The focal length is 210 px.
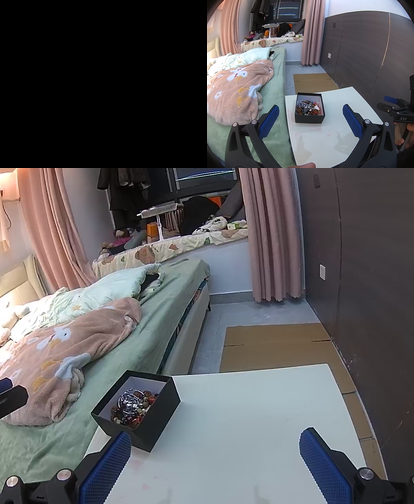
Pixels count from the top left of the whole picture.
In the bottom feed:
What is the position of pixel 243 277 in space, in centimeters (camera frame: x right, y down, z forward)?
(31.3, -51.5, 180.4)

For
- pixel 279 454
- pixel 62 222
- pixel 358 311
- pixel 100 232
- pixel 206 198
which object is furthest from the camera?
pixel 100 232

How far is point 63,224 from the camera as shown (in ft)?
5.113

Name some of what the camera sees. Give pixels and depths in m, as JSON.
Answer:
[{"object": "jewelry", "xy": [133, 405], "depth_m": 0.334}]

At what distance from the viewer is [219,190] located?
220.3 centimetres

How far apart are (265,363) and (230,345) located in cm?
28.4

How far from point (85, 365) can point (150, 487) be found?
0.455m

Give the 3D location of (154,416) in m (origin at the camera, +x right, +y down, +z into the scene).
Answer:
(-0.081, 0.120, 0.301)

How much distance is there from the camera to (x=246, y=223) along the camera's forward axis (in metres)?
1.461

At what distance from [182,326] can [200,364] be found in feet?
0.914

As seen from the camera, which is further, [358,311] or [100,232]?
[100,232]

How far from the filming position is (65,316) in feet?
3.087

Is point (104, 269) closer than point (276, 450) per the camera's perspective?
No

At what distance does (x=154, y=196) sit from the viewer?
91.69 inches

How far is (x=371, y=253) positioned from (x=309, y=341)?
2.309 ft

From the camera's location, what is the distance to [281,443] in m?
0.260

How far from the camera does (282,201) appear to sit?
1.309 m

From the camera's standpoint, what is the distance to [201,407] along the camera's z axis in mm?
352
